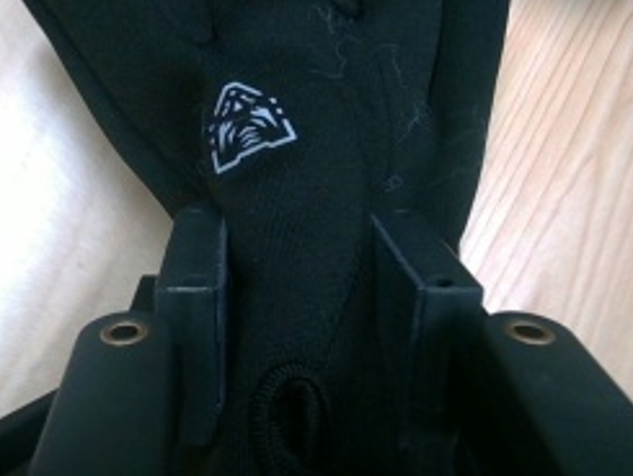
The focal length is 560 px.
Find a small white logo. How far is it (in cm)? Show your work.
Location: (249, 128)
Edge pixels: (206, 136), (277, 105)
Size in pixels = √((277 − 206)² + (136 − 105)²) = 77 px
Real size ≈ 1.4 cm
Depth = focal length × real size ÷ size in pixels = 560 × 1.4 ÷ 77 = 10.2 cm
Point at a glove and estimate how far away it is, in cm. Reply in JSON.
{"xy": [285, 68], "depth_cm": 10.7}
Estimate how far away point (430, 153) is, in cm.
12.2
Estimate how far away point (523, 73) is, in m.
0.163
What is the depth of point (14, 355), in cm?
11.9
